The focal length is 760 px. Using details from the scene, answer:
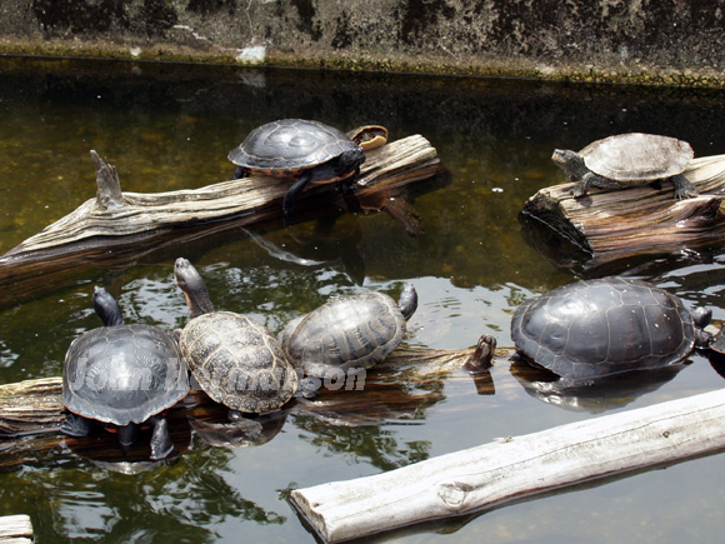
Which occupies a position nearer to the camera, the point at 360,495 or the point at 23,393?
the point at 360,495

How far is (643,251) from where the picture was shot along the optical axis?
5814 millimetres

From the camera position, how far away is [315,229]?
635 centimetres

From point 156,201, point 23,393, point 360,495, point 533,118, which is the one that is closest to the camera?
point 360,495

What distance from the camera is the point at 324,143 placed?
6.39m

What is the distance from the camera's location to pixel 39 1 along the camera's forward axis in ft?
31.2

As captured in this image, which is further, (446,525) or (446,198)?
(446,198)

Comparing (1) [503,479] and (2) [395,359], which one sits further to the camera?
(2) [395,359]

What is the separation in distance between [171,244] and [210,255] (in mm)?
366

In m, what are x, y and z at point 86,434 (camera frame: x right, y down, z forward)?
(-1.40, 0.83, 3.92)

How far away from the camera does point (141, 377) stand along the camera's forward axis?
3841 mm

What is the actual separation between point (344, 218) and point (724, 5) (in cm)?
536

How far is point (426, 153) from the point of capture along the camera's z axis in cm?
693

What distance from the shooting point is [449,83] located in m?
9.21

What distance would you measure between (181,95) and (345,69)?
81.7 inches

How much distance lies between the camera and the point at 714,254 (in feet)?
19.0

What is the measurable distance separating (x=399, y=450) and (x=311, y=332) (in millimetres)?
845

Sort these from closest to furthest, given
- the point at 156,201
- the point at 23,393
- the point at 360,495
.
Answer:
the point at 360,495
the point at 23,393
the point at 156,201

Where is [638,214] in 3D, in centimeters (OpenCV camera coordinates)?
(218, -46, 595)

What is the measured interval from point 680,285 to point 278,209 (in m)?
3.28

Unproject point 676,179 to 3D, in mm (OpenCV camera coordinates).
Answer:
(2502, -736, 5971)

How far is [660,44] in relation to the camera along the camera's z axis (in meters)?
8.78

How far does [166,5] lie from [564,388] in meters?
7.35
